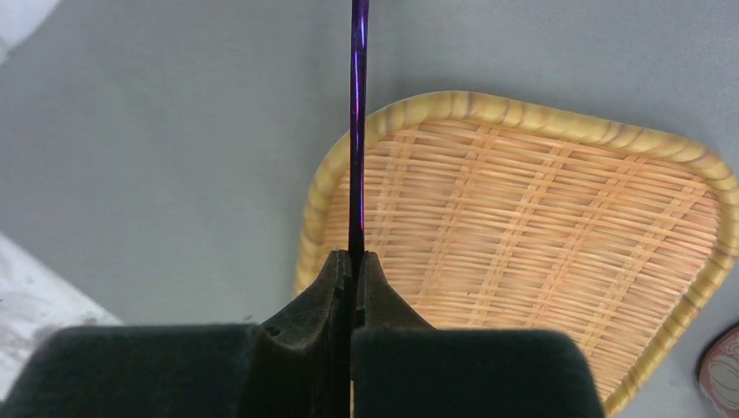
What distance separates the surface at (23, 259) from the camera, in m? about 0.20 m
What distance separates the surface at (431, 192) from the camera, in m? about 0.17 m
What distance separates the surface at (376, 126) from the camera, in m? about 0.14 m
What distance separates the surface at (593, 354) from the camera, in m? about 0.21 m
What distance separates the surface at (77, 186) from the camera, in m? about 0.17 m
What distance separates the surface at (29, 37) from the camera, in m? about 0.15 m
